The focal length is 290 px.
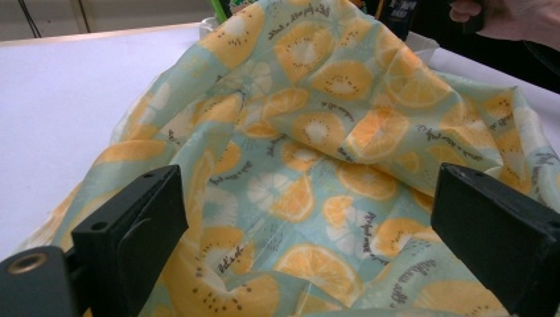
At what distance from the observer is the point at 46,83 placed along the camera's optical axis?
0.287 meters

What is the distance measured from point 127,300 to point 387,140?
0.627 ft

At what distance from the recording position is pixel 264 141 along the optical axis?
254mm

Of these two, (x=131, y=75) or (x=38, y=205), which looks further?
(x=131, y=75)

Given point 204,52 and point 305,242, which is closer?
point 204,52

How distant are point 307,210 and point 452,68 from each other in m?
0.449

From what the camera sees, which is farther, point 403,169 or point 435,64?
point 435,64

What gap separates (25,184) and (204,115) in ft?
0.499

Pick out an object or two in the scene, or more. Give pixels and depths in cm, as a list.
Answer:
- fruit-print bag (342,152): 22.4 cm

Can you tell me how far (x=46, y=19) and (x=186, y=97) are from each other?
4.917ft

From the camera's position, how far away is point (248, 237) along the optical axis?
184 mm

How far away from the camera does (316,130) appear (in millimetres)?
231

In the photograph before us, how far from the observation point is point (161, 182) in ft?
0.262

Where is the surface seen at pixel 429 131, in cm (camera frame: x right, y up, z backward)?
(10.2, 1.9, -19.5)

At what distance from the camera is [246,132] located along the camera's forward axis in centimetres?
25.2

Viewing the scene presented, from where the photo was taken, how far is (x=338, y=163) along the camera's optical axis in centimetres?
24.5

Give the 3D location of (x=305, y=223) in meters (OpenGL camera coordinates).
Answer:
(0.018, -0.045, -0.198)

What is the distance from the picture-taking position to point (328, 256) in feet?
0.596
